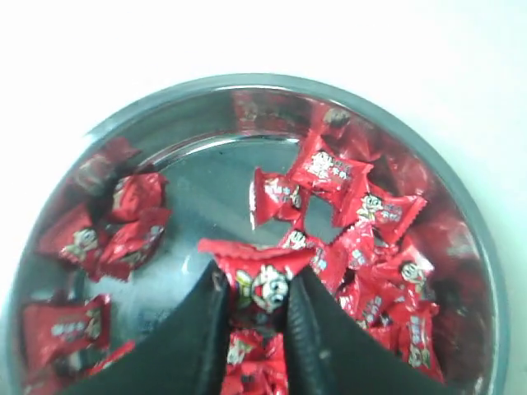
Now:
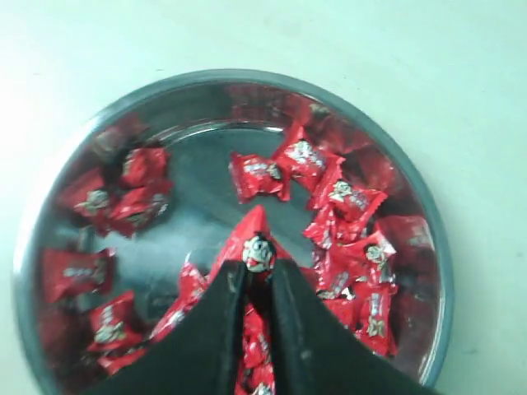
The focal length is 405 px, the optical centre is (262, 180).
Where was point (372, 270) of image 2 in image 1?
[410, 291]
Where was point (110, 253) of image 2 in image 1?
[105, 300]
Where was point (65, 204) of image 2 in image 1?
[48, 250]
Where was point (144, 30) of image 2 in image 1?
[124, 39]
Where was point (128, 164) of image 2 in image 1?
[119, 196]
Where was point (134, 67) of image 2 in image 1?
[116, 82]
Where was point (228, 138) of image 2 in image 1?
[231, 154]
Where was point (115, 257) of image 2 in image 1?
[111, 305]
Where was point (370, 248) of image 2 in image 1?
[405, 267]
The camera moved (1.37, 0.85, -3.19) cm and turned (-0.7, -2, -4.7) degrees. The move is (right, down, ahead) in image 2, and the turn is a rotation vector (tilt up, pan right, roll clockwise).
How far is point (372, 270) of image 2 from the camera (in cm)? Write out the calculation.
Match in image 1: (410, 291)
Lens distortion: small
Without the rotation = (410, 291) rotated by (0.7, 2, 4.7) degrees = (416, 300)
Disparity in x = 416 - 372 = 44 px
Pixels from centre = 416 - 262 = 154 px
Depth = (focal length * move right - pixels from centre * move ahead) / disparity = (405 * 1.37 - 154 * (-3.19)) / 44 = (554.85 - (-491.26)) / 44 = 1046.11 / 44 = 23.8 cm
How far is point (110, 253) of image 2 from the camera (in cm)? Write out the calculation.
Match in image 1: (105, 300)
Lens distortion: small
Without the rotation = (105, 300) rotated by (0.7, 2, 4.7) degrees = (113, 281)
Disparity in y = 281 - 253 = 28 px
Pixels from centre = 281 - 180 = 101 px
Depth = (focal length * move down - pixels from centre * move ahead) / disparity = (405 * 0.85 - 101 * (-3.19)) / 28 = (344.25 - (-322.19)) / 28 = 666.44 / 28 = 23.8 cm
